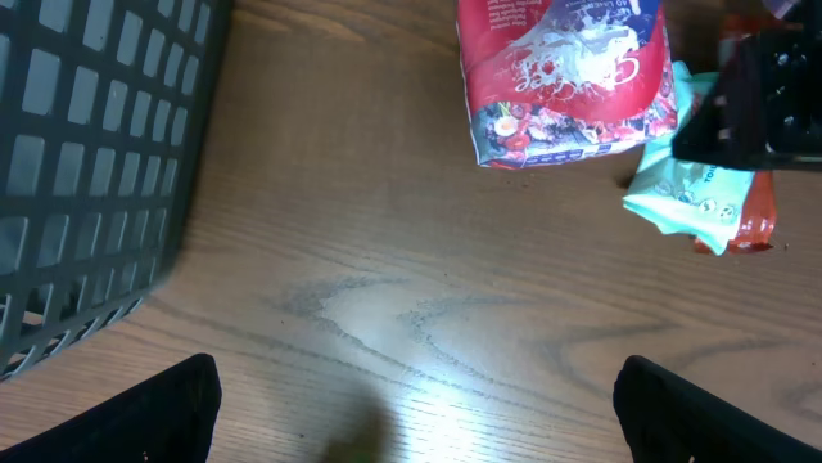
- In image terms, is the pink-red snack bag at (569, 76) left of the end effector?
= No
- How far is the fingertip position from the pale green pouch in mm? Number only.
= 263
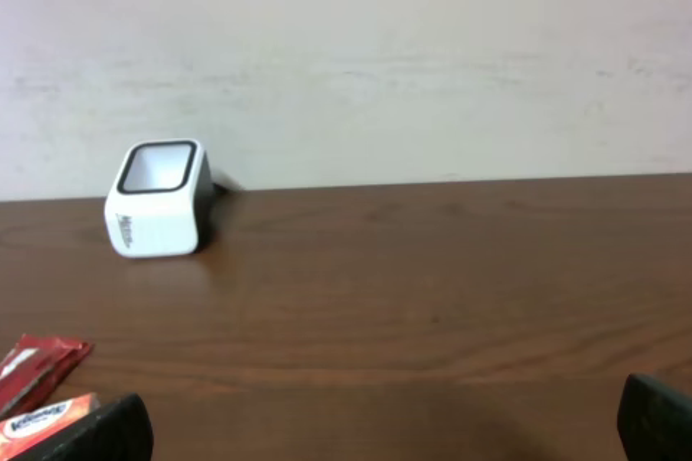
- In image terms, is the small orange rectangular tissue pack left of the end effector?
= Yes
